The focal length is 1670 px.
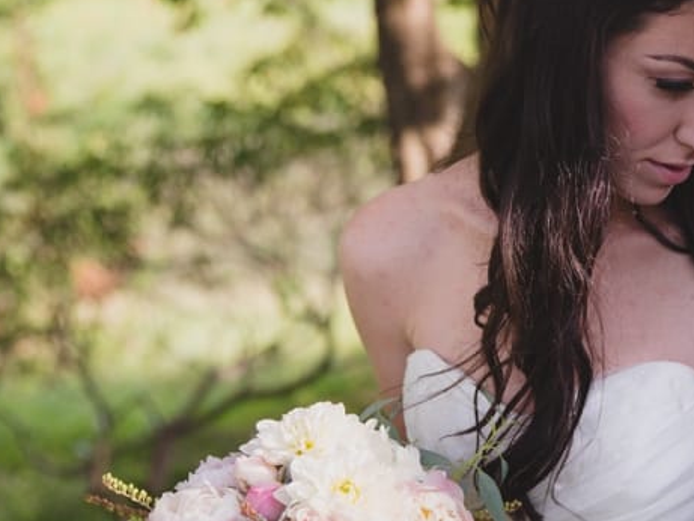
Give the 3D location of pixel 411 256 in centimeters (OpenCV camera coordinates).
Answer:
(11, -1, 285)

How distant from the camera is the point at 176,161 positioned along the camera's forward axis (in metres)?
7.16

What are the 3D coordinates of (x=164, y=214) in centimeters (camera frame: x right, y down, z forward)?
(-76, -19, 718)

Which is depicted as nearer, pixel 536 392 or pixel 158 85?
pixel 536 392

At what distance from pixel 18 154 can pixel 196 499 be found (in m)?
5.09

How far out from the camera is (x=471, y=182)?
2860 mm

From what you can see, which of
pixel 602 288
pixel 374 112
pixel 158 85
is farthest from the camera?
pixel 158 85

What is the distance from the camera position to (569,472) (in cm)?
255

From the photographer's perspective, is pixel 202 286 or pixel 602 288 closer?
pixel 602 288

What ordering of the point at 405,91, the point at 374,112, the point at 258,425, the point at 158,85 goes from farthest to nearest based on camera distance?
the point at 158,85 > the point at 374,112 > the point at 405,91 > the point at 258,425

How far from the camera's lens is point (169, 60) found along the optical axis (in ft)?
47.7

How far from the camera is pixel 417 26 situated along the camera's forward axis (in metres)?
5.15

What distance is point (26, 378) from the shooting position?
26.8 ft

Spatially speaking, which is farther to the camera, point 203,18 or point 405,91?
point 203,18

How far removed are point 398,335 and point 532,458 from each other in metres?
0.45

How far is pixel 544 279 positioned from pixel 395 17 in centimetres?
268

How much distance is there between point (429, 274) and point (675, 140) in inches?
20.8

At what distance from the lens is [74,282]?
737 centimetres

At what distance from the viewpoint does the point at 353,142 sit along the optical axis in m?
6.96

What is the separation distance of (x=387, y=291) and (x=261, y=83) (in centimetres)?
451

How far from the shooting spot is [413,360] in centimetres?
271

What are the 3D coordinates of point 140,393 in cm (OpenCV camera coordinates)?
(-102, 67, 860)

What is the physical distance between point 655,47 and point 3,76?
9.72 metres
